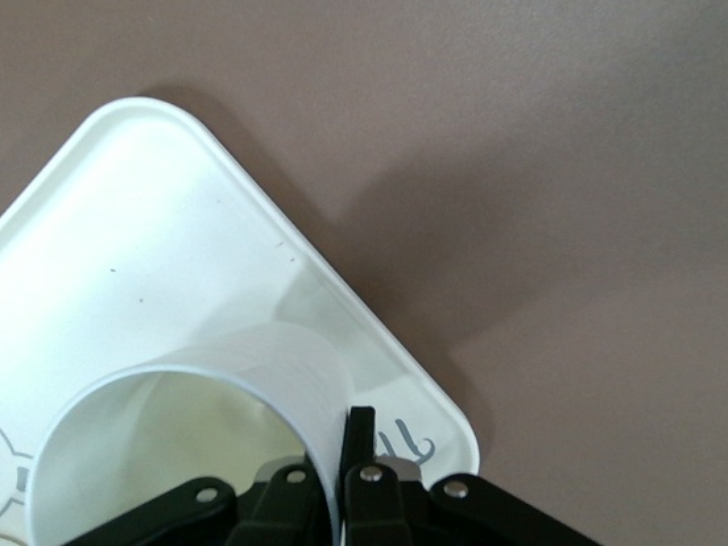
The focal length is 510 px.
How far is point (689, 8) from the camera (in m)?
0.176
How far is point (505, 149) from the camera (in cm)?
19.5
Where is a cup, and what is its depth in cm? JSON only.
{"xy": [222, 409], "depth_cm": 19.4}
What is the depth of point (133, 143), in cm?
20.8
